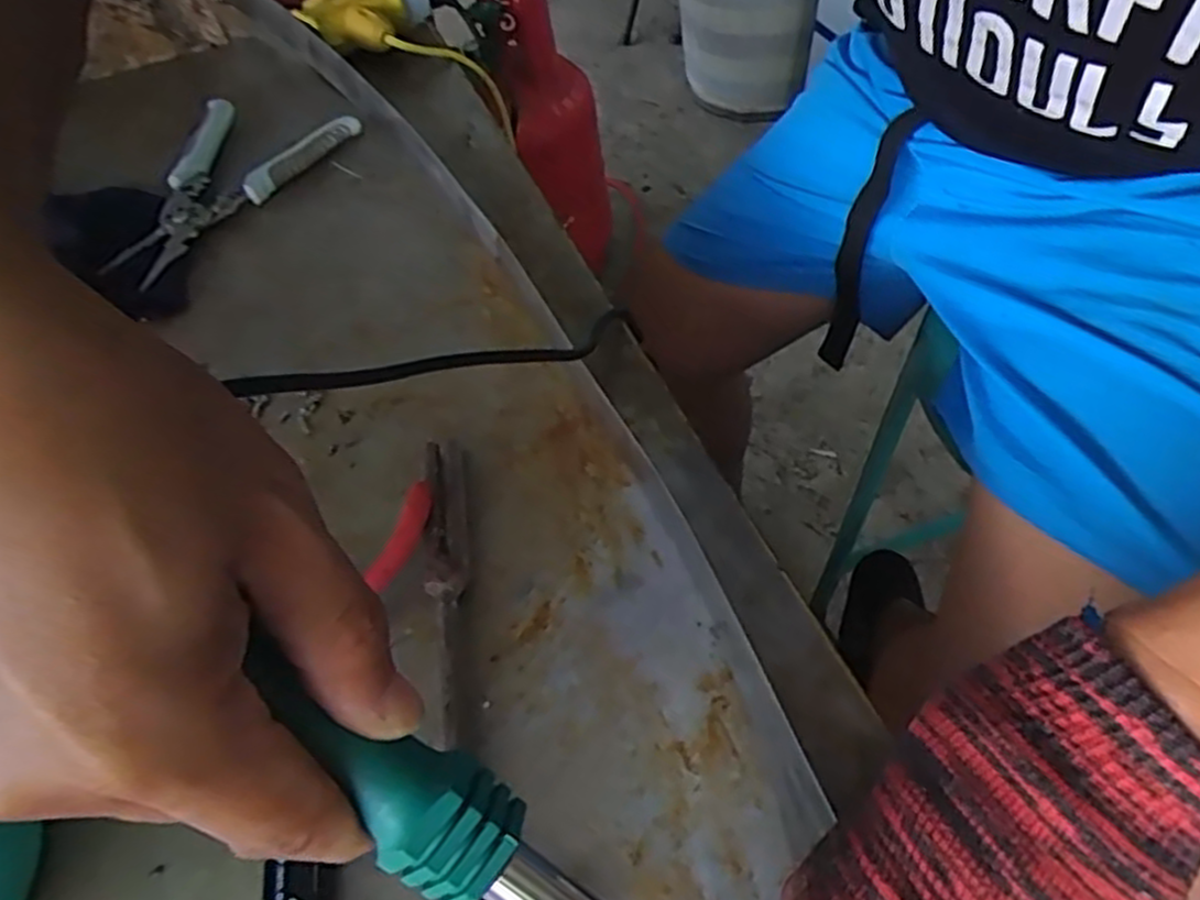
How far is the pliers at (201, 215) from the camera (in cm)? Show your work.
Opposite edges: (137, 289), (362, 124)
Real span across the view ~ 20.1 cm
Span in pixels = sqrt((362 - 137)**2 + (289 - 124)**2) = 279 px
Focal length ~ 820 px
Depth = focal length * real span / span in pixels = 820 * 20.1 / 279 = 59.1 cm
